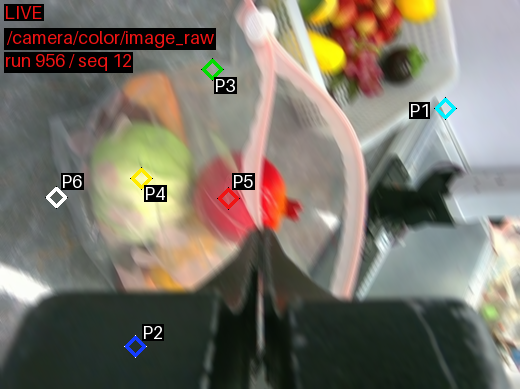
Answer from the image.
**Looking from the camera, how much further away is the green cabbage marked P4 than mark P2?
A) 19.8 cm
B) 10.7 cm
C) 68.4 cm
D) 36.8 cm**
A

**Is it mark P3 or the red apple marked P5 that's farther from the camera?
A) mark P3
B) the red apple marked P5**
A

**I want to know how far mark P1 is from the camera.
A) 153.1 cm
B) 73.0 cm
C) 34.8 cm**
B

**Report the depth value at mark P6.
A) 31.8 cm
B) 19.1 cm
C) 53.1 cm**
A

